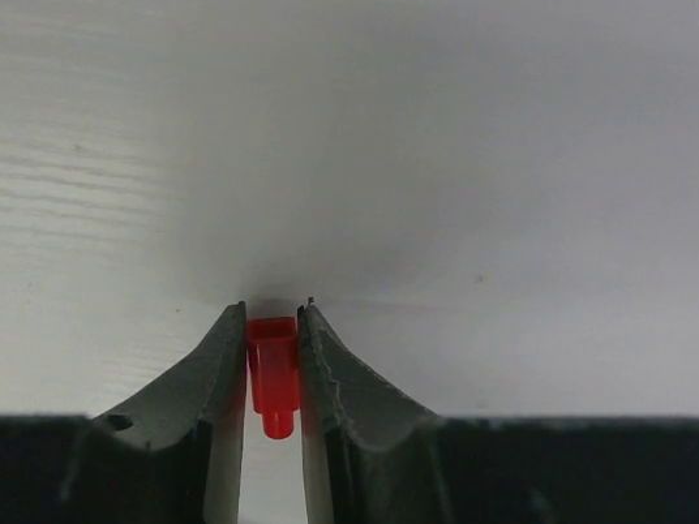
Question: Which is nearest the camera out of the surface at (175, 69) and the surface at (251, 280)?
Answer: It looks like the surface at (175, 69) is nearer.

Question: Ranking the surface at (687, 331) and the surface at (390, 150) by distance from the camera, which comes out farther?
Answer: The surface at (687, 331) is the more distant one.

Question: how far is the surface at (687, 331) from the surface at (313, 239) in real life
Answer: About 11.9 cm, straight-line.

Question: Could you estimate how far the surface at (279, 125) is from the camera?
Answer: About 13.5 cm from the camera.

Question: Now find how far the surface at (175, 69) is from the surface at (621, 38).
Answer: Looks like 10.7 cm.

